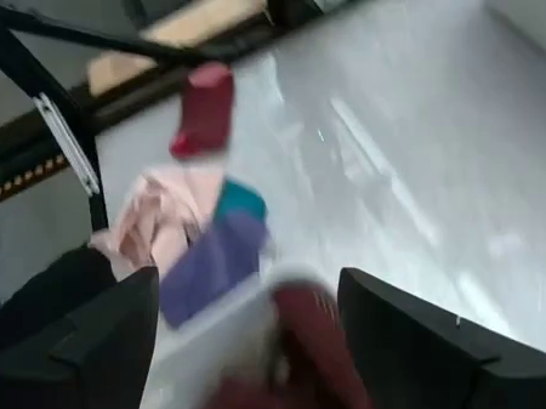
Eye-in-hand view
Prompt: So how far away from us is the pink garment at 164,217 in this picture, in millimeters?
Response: ~440 millimetres.

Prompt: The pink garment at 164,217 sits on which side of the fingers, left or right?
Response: Left.

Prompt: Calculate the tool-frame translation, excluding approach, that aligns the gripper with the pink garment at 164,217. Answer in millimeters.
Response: Left: 69 millimetres, down: 99 millimetres.

